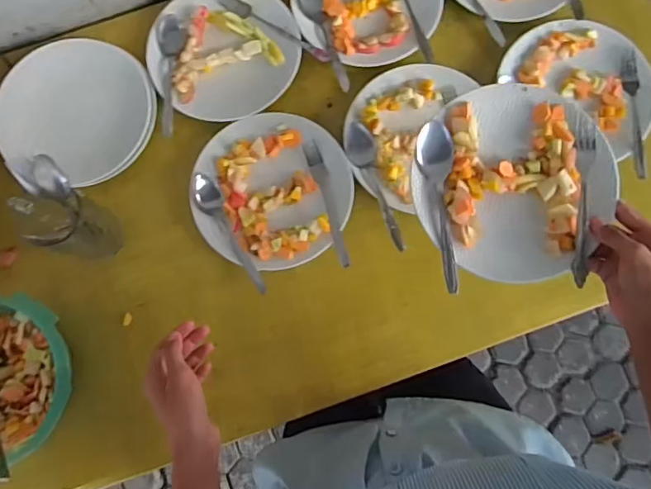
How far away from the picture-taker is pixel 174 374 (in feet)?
1.65

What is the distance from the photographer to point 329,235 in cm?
66.5

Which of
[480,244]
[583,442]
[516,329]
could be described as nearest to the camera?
[480,244]

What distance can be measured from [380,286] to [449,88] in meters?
0.28

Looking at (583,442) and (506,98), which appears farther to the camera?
(583,442)

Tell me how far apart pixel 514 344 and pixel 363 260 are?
90.5 centimetres

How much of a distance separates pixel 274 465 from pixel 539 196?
0.40 meters

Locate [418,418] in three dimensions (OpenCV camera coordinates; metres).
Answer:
(0.104, 0.194, 0.593)

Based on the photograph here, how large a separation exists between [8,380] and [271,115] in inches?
18.27

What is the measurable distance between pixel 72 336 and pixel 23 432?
120mm

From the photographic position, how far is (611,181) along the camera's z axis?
1.738 feet

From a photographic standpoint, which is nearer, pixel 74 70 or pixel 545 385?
pixel 74 70

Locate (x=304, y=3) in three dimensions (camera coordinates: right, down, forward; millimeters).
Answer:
(-29, -328, 725)

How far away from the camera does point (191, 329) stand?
1.826ft

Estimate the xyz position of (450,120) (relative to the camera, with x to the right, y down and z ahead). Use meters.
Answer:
(0.128, -0.127, 0.543)

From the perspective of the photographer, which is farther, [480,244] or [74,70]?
[74,70]

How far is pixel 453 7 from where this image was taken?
0.75 metres

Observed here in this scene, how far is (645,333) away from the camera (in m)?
0.47

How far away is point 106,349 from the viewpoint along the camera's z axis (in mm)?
667

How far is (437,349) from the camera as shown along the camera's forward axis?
0.66 meters

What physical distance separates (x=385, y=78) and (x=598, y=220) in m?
0.33

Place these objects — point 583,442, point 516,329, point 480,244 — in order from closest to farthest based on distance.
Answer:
point 480,244 < point 516,329 < point 583,442

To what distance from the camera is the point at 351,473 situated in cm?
50.1
